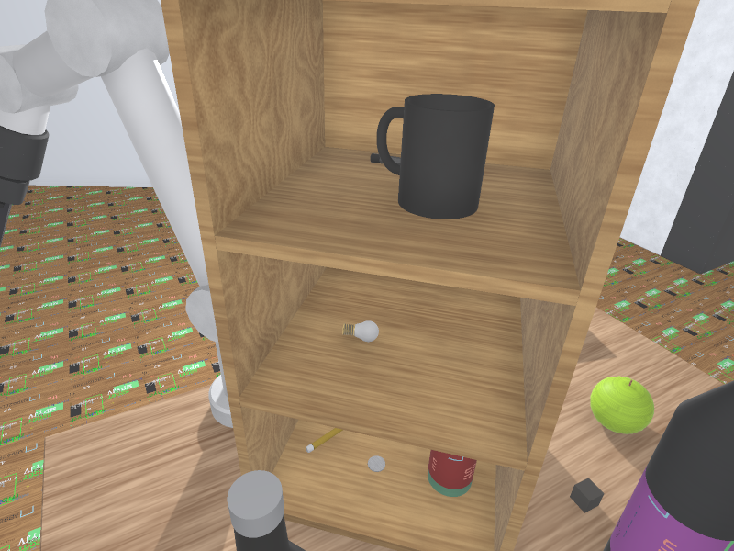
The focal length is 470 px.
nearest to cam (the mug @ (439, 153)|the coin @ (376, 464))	the mug
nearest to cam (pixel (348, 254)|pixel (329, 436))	pixel (348, 254)
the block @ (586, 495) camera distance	57 centimetres
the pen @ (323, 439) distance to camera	64 centimetres
